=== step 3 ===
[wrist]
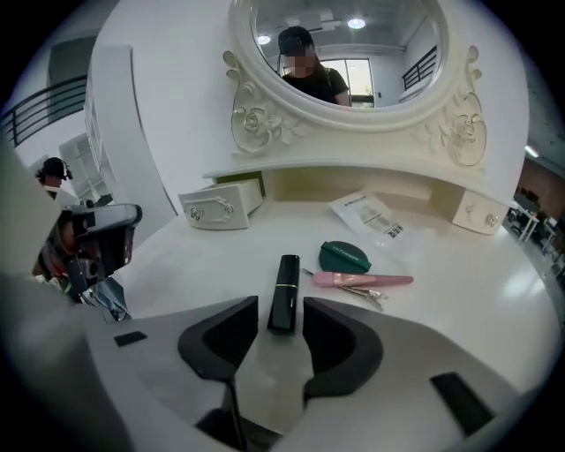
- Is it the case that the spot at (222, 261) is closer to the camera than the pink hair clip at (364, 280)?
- no
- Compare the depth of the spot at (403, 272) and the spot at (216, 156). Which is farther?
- the spot at (216, 156)
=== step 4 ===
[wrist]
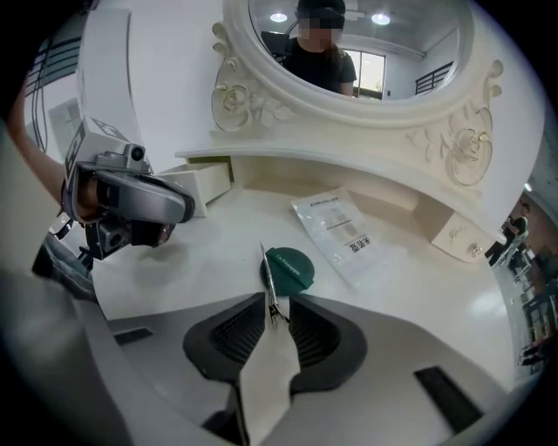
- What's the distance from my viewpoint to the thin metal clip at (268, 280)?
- about 0.123 metres
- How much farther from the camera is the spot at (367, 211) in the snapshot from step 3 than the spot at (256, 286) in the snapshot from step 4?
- 0.080 metres
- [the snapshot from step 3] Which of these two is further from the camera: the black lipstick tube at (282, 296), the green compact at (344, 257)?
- the green compact
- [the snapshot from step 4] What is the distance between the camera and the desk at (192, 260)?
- about 0.142 metres
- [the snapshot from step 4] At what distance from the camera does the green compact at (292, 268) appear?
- about 0.126 metres
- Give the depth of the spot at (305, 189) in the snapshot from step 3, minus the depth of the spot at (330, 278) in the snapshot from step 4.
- 0.220 metres
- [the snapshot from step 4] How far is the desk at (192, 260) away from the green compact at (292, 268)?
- about 0.120 metres
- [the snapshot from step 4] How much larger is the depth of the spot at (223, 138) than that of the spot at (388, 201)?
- about 0.063 metres
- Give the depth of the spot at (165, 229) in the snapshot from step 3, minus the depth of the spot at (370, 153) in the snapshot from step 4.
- 0.086 metres
